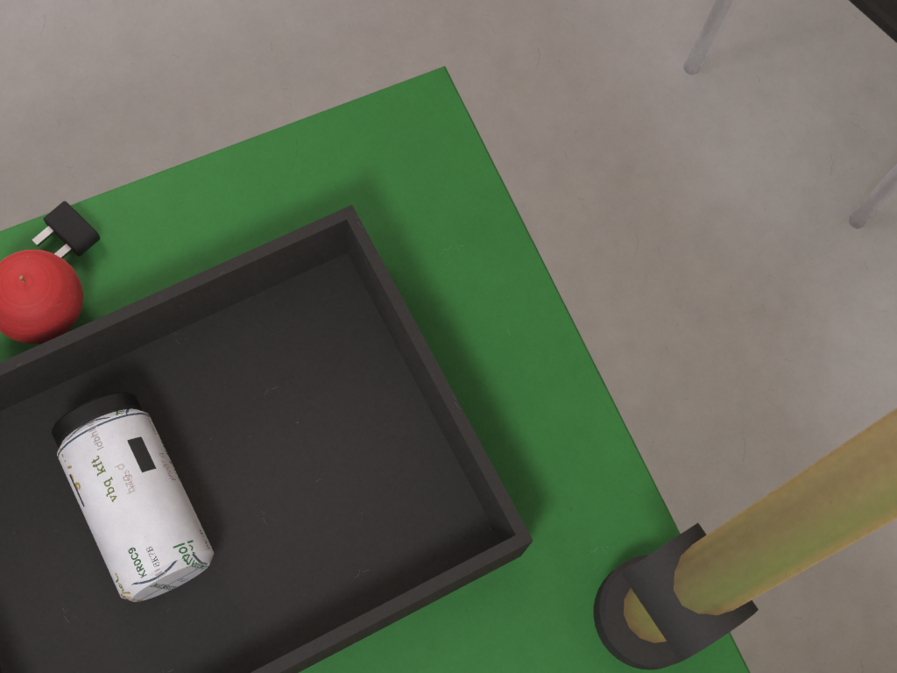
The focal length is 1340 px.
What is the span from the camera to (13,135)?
215.8cm

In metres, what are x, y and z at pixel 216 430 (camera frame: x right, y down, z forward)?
(-0.185, 0.075, 1.071)

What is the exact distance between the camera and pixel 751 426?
2.092 m

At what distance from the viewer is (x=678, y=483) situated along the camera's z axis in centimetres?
205.6

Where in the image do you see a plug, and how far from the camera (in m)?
[68,230], 1.100 m

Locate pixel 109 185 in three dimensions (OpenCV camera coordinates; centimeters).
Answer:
(-54.3, -24.2, 214.3)

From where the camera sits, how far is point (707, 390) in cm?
210.5

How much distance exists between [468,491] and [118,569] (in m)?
0.277

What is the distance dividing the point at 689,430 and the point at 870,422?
0.290 m

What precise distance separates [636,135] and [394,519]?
1.320 metres

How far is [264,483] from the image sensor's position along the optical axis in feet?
3.481

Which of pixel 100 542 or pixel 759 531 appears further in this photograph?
pixel 100 542

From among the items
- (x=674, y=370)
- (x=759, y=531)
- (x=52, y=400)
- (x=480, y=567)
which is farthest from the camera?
(x=674, y=370)

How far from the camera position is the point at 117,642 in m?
1.015

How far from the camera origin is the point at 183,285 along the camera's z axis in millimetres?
1032

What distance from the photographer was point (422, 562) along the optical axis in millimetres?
1050

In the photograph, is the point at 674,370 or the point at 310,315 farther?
the point at 674,370

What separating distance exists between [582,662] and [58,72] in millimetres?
1541
